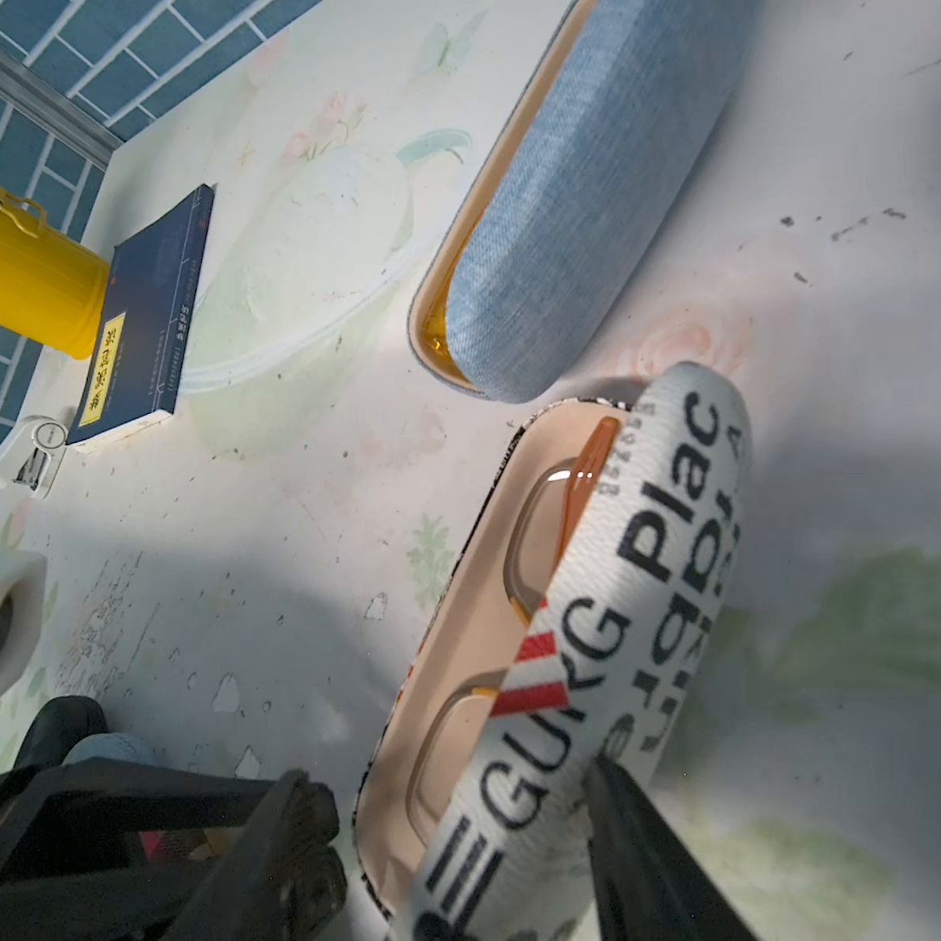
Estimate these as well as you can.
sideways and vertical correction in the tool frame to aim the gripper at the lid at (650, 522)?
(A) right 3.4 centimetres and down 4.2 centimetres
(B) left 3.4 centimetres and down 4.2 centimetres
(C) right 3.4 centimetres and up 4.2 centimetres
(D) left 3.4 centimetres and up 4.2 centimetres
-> C
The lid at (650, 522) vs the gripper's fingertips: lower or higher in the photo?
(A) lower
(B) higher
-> B
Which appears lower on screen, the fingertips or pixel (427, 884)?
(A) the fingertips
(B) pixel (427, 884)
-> B
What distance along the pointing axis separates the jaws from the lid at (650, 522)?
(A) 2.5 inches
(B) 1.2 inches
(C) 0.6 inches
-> C
